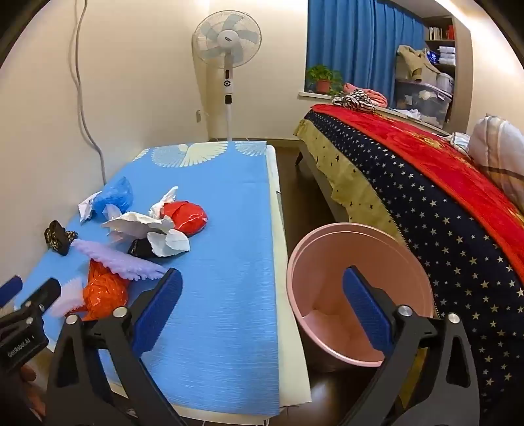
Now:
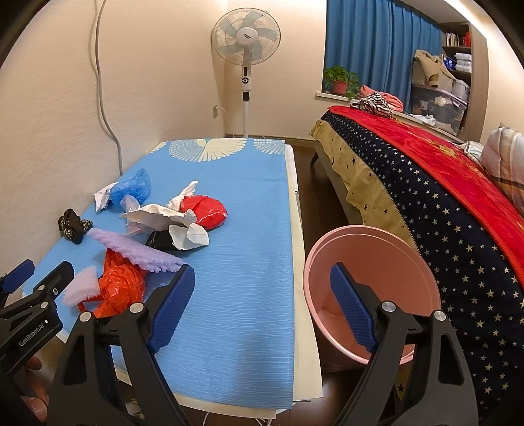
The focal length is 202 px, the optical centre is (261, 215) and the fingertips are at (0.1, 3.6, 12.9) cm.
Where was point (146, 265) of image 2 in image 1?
[125, 274]
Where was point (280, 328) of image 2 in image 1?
[263, 332]
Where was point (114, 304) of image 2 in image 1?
[96, 314]
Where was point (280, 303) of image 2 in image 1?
[262, 307]
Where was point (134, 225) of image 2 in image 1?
[116, 234]
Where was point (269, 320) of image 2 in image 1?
[251, 324]
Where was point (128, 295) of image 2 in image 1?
[110, 305]
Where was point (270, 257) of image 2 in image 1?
[250, 260]
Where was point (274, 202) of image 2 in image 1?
[255, 204]
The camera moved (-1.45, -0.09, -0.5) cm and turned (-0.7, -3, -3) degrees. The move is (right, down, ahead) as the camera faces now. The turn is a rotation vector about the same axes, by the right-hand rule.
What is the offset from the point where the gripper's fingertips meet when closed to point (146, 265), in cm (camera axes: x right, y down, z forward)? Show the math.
In image 1: (125, 274)
Lens distortion: too large to triangulate
Depth by eye ≈ 18.6 cm
Right of the camera ≈ -12.3 cm
Down from the camera ≈ 5.3 cm
Offset = (right, down, depth) − fingertips = (-12.3, 5.3, 18.6) − (0.1, 3.6, 12.9) = (-12.4, 1.7, 5.7) cm
Is that point where the fingertips would close? no
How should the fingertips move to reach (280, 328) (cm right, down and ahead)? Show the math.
In image 1: (263, 332)
Lens distortion: too large to triangulate
Depth by eye ≈ 17.6 cm
Right of the camera ≈ 1.8 cm
Down from the camera ≈ 11.1 cm
Offset = (right, down, depth) − fingertips = (1.8, 11.1, 17.6) − (0.1, 3.6, 12.9) = (1.7, 7.5, 4.7) cm
Is that point where the fingertips would close? no
